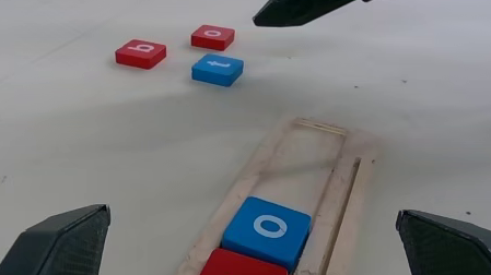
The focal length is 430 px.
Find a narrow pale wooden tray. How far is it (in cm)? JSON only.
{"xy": [310, 166], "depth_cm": 22.1}
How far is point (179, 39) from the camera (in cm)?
36.4
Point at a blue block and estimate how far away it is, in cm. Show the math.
Pixel: (269, 231)
Opposite edges: (232, 219), (303, 244)
Apparent size = sqrt((303 - 232)^2 + (244 - 219)^2) = 75 px
True size ≈ 2.9 cm
Distance = focal length * true size / apparent size = 430 * 2.9 / 75 = 16.6 cm
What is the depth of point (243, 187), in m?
0.20
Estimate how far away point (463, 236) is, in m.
0.08
